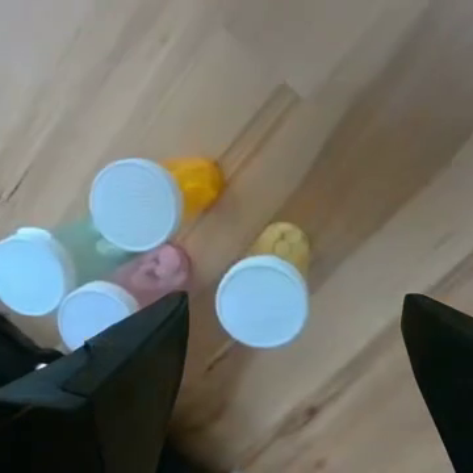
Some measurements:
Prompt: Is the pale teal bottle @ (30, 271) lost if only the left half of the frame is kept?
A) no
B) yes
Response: A

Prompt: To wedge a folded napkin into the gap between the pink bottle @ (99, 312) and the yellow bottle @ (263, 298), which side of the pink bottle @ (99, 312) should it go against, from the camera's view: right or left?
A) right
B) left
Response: A

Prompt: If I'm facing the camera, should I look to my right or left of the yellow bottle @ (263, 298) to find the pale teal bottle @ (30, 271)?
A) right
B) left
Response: A

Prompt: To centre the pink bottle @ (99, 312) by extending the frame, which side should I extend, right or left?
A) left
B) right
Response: A

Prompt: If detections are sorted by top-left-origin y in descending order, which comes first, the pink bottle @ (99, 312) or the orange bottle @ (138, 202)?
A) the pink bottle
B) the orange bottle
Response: A

